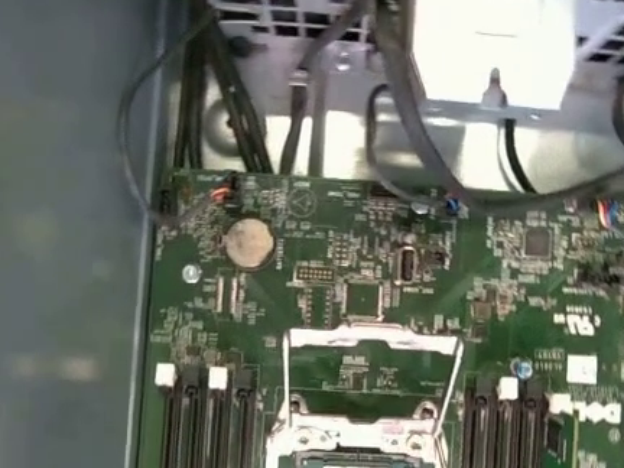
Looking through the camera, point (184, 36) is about 24 cm away.
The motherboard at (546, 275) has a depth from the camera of 24 cm.
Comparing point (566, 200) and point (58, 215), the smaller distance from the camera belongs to point (58, 215).
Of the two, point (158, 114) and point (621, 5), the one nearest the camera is point (621, 5).
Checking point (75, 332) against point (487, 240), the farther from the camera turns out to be point (487, 240).
